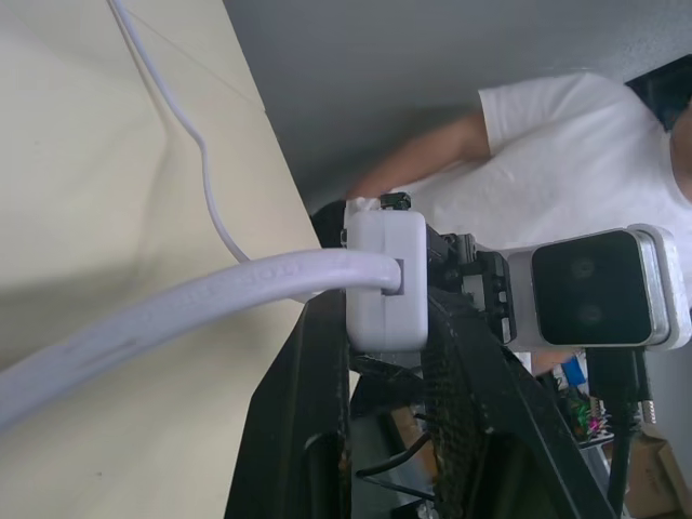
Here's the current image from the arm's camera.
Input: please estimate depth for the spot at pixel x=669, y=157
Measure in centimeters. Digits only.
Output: 72.1
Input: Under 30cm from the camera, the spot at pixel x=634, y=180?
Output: No.
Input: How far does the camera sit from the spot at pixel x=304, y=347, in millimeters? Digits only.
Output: 73
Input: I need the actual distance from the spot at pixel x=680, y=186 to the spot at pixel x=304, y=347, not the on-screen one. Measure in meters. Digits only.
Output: 0.870
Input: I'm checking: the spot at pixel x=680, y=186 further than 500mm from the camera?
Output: Yes.
